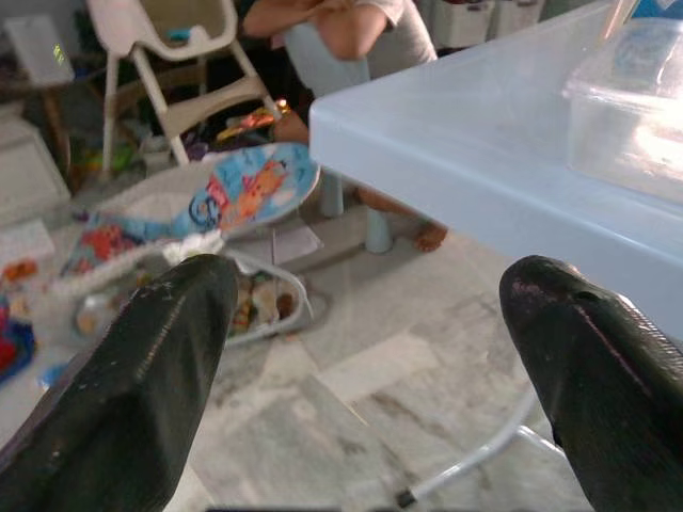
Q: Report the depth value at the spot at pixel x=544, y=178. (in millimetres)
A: 258 mm
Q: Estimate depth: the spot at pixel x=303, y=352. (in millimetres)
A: 1055 mm
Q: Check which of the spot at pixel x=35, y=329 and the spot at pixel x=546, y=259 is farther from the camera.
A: the spot at pixel x=35, y=329
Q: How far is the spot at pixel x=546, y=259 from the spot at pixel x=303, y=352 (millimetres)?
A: 1000 mm
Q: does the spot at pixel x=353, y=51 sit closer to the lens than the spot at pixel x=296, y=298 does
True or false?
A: true
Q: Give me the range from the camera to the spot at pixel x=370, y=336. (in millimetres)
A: 1095 mm
